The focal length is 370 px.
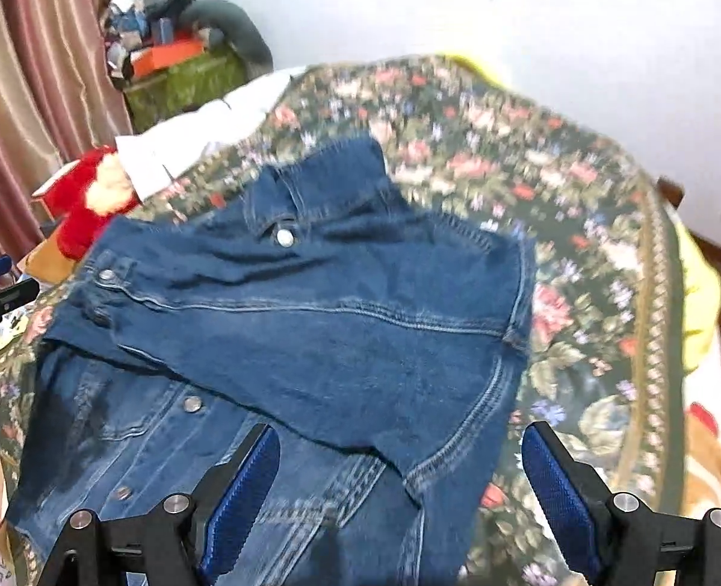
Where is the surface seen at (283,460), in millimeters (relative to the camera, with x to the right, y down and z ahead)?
(-54, 111, 228)

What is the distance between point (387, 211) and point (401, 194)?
24 millimetres

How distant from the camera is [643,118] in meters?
0.963

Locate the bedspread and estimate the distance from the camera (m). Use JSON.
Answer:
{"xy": [577, 258], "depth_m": 0.326}

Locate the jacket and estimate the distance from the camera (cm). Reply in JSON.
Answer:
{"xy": [336, 336], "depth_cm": 27.7}

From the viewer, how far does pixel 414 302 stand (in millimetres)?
285

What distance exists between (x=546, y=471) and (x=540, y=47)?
143.3 centimetres

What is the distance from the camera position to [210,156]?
24.09 inches

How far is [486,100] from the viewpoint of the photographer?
0.590 m

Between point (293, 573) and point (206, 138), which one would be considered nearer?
point (293, 573)

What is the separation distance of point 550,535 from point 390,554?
107mm

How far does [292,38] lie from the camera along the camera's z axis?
135.4 centimetres

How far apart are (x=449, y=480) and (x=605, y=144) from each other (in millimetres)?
600

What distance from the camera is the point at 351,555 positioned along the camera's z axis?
0.559ft

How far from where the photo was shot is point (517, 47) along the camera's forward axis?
3.409ft

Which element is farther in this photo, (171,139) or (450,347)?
(171,139)

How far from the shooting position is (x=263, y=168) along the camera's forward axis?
1.439ft

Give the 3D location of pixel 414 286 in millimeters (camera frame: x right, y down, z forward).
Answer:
(42, -5, 288)
